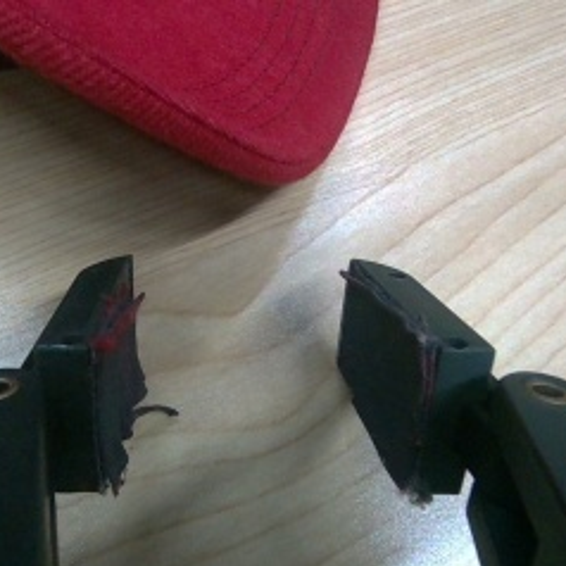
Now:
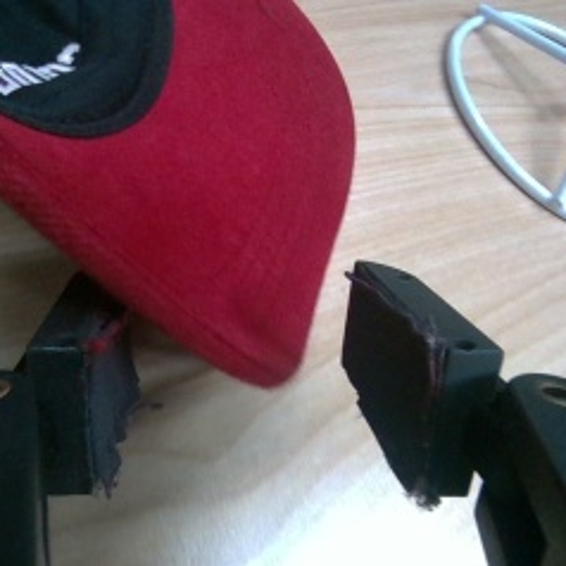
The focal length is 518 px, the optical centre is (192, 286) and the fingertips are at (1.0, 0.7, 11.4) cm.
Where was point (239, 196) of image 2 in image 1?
[230, 28]
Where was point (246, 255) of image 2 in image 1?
[238, 81]
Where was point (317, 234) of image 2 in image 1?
[331, 84]
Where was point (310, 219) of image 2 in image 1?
[325, 57]
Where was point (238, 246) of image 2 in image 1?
[227, 73]
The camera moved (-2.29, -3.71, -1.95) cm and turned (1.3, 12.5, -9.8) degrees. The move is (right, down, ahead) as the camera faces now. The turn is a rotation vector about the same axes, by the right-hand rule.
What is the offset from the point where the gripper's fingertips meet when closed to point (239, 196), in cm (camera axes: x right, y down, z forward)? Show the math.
Match in image 1: (230, 28)
Lens distortion: small
With the camera's turn undone = (230, 28) rotated by (-1.3, -12.5, 9.8) degrees = (159, 43)
Disparity in y = 43 - 196 = -153 px
Pixels from centre = 43 - 286 = -243 px
Depth = (focal length * move down - pixels from centre * move ahead) / disparity = (518 * (-3.71) - (-243) * (-1.95)) / (-153) = (-1921.78 - 473.85) / (-153) = -2395.63 / (-153) = 15.7 cm
Right of the camera = (x - centre x) * depth / focal length = (239 - 192) * 15.7 / 518 = 1.4 cm
Down from the camera = (y - centre y) * depth / focal length = (196 - 286) * 15.7 / 518 = -2.7 cm
Offset = (right, down, depth) - fingertips = (1.4, -2.7, 15.7) - (1.0, 0.7, 11.4) = (0.4, -3.4, 4.3) cm
Between the fingers? no
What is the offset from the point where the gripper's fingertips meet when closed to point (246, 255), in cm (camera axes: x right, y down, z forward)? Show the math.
Match in image 1: (238, 81)
Lens distortion: small
With the camera's turn undone = (238, 81) rotated by (-1.3, -12.5, 9.8) degrees = (158, 96)
Disparity in y = 96 - 255 = -159 px
Pixels from centre = 96 - 286 = -190 px
Depth = (focal length * move down - pixels from centre * move ahead) / disparity = (518 * (-3.71) - (-190) * (-1.95)) / (-159) = (-1921.78 - 370.5) / (-159) = -2292.28 / (-159) = 14.4 cm
Right of the camera = (x - centre x) * depth / focal length = (246 - 192) * 14.4 / 518 = 1.5 cm
Down from the camera = (y - centre y) * depth / focal length = (255 - 286) * 14.4 / 518 = -0.9 cm
Offset = (right, down, depth) - fingertips = (1.5, -0.9, 14.4) - (1.0, 0.7, 11.4) = (0.5, -1.6, 3.0) cm
Between the fingers? no
